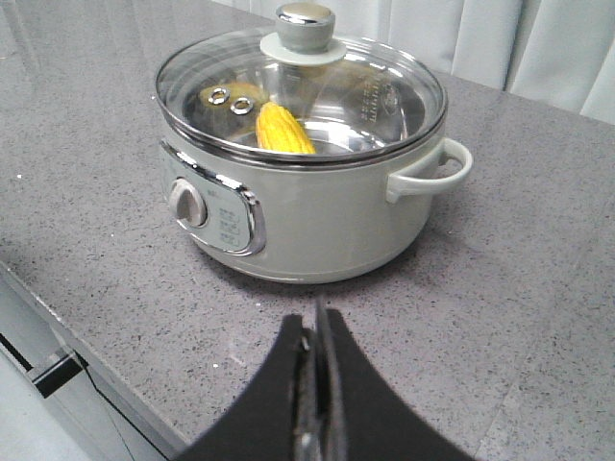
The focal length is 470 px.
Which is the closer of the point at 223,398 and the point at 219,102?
the point at 223,398

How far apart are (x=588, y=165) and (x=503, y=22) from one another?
0.766 feet

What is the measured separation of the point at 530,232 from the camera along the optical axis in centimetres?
47.2

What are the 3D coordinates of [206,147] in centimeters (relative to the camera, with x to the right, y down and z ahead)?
(-6.9, -5.0, 33.0)

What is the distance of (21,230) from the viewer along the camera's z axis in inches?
18.23

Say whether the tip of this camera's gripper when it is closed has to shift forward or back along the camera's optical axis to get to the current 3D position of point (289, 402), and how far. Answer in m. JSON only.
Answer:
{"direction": "back", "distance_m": 0.041}

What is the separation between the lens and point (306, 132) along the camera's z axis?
0.480m

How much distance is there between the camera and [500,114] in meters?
0.653

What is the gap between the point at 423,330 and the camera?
38.1 centimetres

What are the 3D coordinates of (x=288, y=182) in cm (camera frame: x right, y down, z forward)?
(-1.1, -2.5, 31.9)

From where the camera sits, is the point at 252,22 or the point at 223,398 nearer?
the point at 223,398

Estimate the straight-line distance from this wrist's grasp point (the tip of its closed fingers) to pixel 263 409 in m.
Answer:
0.044

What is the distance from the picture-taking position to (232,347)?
36.6 centimetres

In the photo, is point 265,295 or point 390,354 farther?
point 265,295

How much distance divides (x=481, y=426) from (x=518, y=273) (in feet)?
0.522

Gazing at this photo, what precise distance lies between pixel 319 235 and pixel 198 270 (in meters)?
0.136

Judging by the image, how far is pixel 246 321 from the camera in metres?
0.385

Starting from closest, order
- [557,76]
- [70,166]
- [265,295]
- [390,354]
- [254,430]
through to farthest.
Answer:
[254,430] → [390,354] → [265,295] → [70,166] → [557,76]

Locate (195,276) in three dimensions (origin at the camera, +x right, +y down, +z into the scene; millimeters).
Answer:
(-97, 50, 421)

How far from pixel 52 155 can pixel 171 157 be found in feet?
0.934

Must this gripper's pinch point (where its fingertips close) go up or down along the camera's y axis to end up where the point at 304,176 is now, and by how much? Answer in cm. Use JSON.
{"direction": "up", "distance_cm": 6.1}

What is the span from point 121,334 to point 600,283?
1.342 ft

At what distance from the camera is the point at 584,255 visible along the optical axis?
0.448m

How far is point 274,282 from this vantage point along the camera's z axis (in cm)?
41.6

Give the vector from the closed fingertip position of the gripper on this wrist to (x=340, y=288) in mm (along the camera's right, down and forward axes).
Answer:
(29, 29, 296)

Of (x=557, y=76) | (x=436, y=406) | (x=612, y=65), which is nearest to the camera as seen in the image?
(x=436, y=406)
